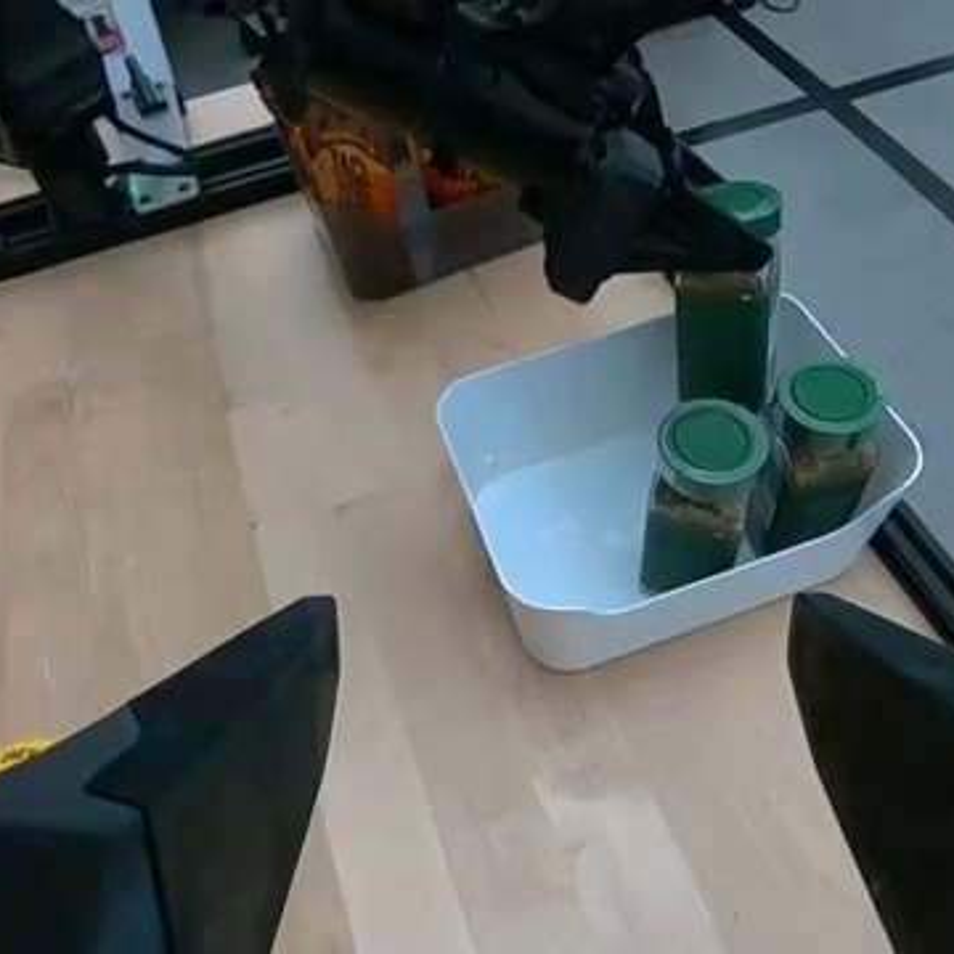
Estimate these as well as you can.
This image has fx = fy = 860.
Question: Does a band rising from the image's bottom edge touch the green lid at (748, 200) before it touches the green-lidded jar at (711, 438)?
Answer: no

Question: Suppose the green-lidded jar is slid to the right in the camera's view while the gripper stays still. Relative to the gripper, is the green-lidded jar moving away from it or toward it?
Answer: away from it

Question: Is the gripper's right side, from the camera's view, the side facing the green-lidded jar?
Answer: yes

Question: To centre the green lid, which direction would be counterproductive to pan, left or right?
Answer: left

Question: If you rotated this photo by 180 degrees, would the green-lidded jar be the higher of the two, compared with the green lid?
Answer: yes

